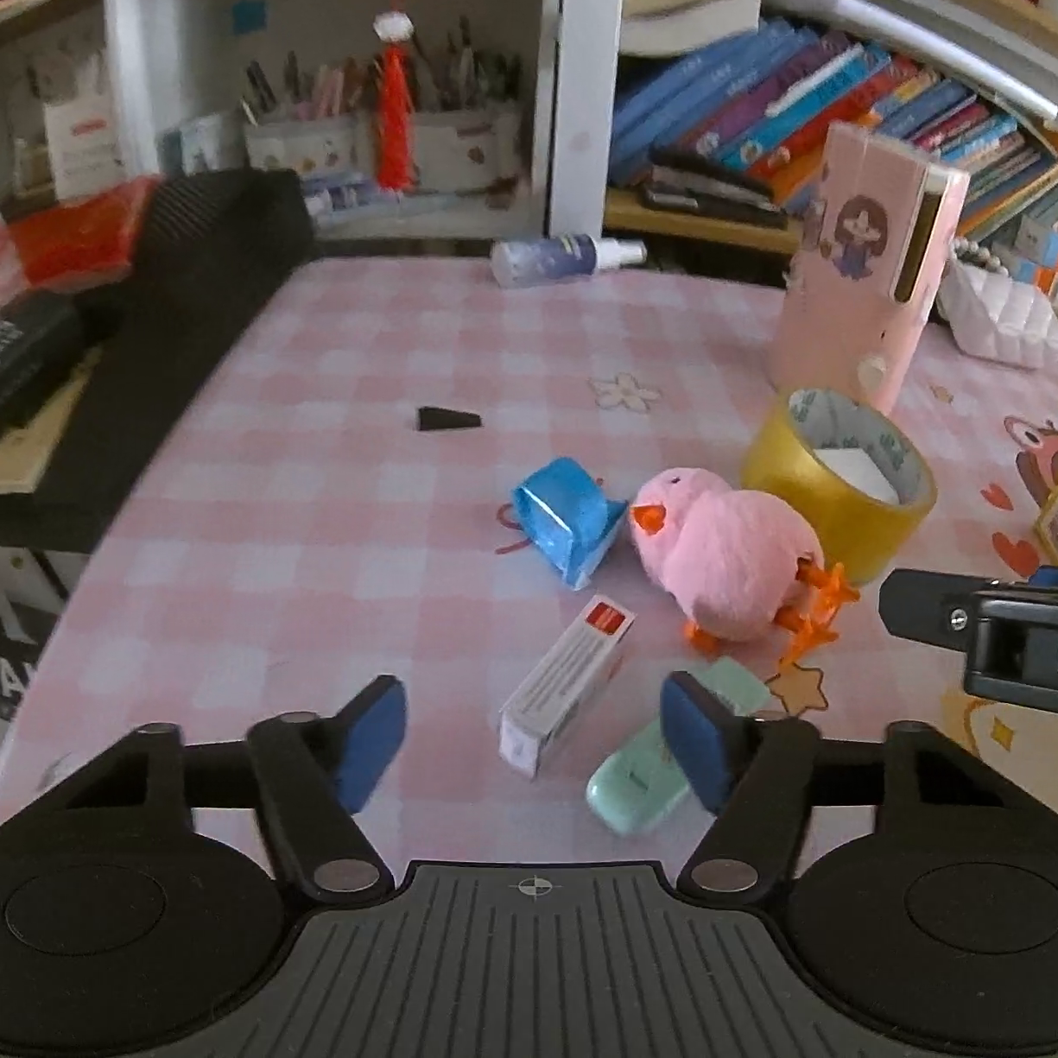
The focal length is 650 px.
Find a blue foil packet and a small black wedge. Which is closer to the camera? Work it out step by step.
Blue foil packet: at (567, 523), depth: about 24.4 cm
Small black wedge: at (447, 420), depth: about 31.3 cm
Comparison: 24.4 < 31.3
Closer: blue foil packet
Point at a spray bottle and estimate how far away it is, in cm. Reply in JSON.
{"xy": [562, 257], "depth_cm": 42.7}
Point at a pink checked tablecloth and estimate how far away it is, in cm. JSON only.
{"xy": [329, 420], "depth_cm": 31.5}
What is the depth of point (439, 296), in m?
0.42
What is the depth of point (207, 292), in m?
0.34
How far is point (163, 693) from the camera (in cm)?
20.0
